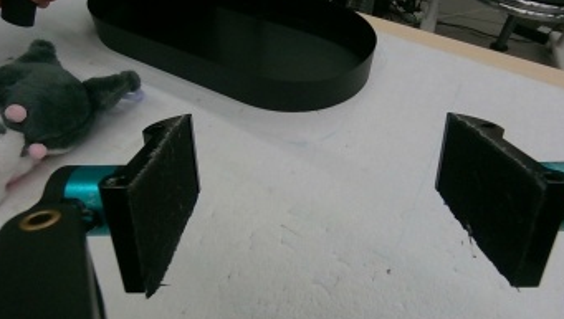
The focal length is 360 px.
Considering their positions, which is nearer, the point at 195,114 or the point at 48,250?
the point at 48,250

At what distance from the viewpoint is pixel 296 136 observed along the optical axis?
270 mm

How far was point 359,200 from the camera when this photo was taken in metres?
0.230

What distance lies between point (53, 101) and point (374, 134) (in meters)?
0.218

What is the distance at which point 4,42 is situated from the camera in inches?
13.85

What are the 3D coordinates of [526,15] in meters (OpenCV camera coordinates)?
(0.574, -0.337, 0.822)

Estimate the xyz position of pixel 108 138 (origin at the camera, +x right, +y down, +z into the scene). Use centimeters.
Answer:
(-12.6, -1.6, 26.3)

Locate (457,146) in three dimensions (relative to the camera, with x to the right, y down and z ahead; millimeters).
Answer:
(51, -4, 103)

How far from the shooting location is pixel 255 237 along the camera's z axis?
0.210 meters

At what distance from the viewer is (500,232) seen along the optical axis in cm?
8.5

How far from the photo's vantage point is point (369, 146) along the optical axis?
264 mm

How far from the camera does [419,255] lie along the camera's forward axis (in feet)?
0.668

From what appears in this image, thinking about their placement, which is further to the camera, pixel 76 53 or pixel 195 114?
pixel 76 53

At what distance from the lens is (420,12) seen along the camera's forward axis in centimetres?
182.4

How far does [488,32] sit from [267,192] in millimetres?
1928

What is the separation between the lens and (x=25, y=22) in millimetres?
309

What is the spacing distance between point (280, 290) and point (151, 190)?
0.412ft

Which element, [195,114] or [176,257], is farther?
[195,114]

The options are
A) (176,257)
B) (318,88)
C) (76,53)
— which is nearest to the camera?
(176,257)

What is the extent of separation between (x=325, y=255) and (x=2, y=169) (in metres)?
0.189

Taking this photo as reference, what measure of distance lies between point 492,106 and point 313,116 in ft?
0.508

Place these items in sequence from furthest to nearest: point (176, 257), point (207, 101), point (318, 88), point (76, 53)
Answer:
1. point (76, 53)
2. point (207, 101)
3. point (318, 88)
4. point (176, 257)

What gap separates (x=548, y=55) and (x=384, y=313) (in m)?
1.896
